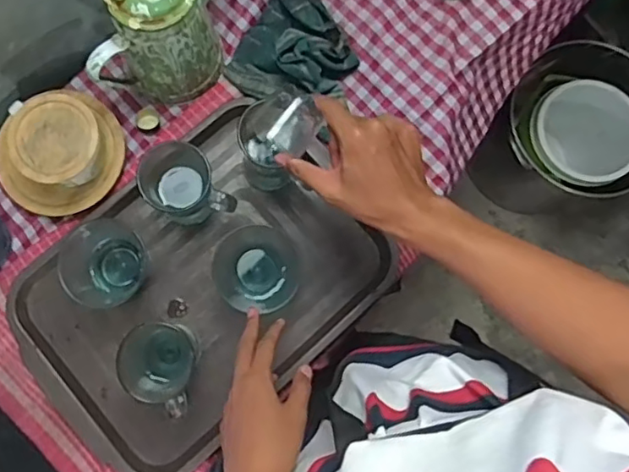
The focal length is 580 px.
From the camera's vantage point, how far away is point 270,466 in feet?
1.567

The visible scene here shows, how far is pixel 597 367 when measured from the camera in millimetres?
412

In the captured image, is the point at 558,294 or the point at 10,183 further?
the point at 10,183

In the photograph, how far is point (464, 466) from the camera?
349mm

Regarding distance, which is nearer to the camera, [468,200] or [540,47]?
[540,47]

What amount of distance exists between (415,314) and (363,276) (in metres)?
0.872

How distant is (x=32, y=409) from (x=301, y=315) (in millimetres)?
337

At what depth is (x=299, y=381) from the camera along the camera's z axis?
0.554m

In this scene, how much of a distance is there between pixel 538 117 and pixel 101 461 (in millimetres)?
1080

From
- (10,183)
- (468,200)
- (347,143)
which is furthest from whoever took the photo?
(468,200)

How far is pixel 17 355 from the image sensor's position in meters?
0.679

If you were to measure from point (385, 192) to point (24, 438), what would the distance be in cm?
52.0

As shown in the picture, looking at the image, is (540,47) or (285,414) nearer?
(285,414)

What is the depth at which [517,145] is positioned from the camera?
1.229m

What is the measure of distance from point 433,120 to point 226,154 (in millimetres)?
265

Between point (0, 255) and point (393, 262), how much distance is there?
485mm

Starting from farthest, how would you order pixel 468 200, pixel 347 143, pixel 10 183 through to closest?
pixel 468 200 → pixel 10 183 → pixel 347 143

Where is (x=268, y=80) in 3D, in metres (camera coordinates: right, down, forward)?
(-0.060, -0.199, 0.724)

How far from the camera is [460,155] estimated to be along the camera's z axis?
78.6 centimetres

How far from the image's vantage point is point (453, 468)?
351 millimetres

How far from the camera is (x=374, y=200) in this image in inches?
19.42

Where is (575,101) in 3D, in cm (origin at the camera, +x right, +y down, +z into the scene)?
(58.5, -30.9, 136.8)

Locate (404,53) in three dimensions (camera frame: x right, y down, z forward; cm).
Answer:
(11.2, -23.3, 73.5)
